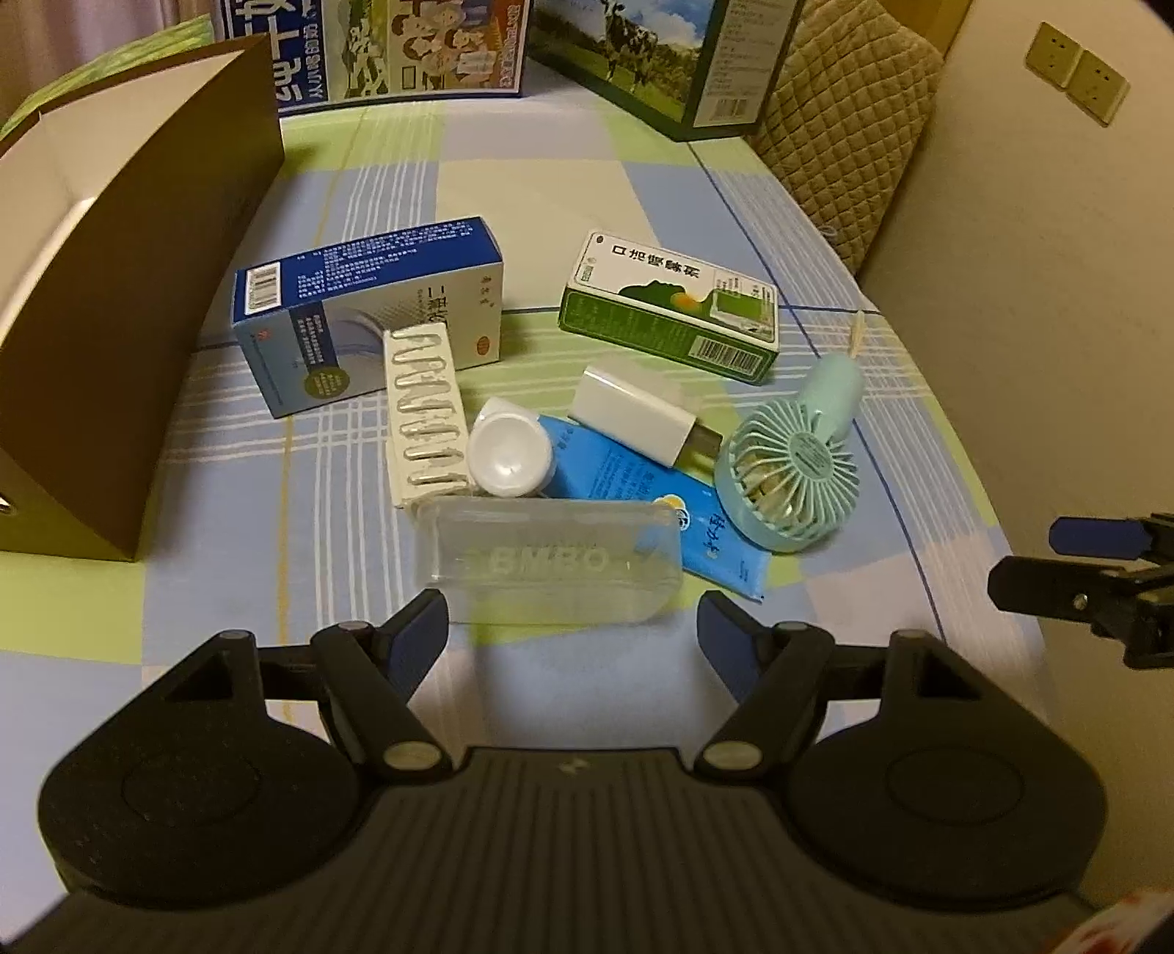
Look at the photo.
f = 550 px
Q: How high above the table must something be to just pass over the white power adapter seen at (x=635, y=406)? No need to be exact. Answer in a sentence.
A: Its top is 4 cm up.
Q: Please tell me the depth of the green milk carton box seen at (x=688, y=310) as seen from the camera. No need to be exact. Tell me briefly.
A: Estimated at 27 cm.
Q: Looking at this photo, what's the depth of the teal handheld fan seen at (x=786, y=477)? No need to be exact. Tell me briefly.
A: Maybe 22 cm.
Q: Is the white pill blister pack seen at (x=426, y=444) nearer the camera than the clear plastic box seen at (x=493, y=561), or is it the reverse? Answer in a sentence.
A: That would be the clear plastic box.
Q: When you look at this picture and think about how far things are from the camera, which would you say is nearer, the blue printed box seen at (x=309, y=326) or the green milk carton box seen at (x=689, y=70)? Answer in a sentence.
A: That would be the blue printed box.
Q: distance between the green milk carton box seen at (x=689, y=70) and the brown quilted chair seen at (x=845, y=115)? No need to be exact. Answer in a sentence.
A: The distance is about 39 cm.
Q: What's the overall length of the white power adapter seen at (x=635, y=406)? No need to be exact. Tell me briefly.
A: close to 7 cm
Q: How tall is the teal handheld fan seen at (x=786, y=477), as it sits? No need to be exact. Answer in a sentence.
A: I'd say 4 cm.
